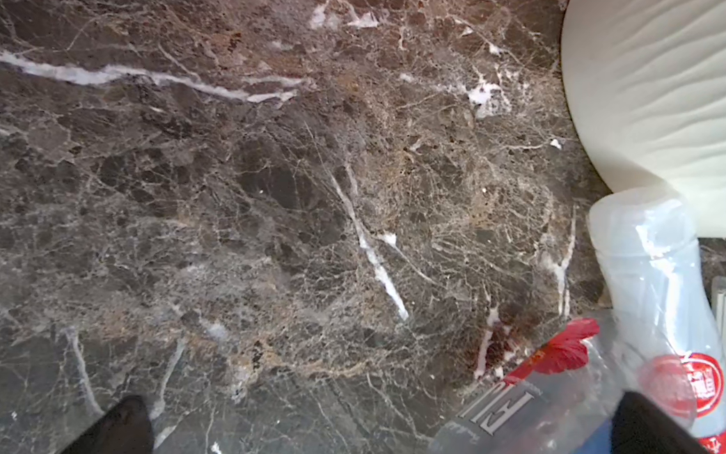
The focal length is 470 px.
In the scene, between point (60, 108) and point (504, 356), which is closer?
point (60, 108)

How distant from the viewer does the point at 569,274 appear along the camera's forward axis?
314 millimetres

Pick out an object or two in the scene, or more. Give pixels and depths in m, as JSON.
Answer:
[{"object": "red-capped bottle", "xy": [664, 312], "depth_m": 0.269}]

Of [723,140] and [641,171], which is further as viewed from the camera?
[641,171]

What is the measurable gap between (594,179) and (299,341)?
230 mm

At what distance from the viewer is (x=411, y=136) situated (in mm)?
281

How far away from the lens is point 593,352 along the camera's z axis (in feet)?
0.82

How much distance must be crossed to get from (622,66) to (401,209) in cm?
16.2

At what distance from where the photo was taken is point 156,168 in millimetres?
231

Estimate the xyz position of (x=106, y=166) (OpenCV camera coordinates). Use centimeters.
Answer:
(-12.0, -2.8, 22.4)

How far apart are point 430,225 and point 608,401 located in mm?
120

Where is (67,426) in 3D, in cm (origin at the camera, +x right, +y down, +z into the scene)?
(-12.2, 7.5, 21.4)

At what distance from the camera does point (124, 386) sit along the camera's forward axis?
0.22 m

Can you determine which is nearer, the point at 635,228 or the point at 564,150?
the point at 635,228

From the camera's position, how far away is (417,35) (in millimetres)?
289

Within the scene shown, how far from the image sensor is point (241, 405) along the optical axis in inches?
9.38

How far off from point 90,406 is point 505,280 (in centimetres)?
22.3

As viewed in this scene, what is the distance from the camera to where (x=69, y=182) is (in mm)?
218
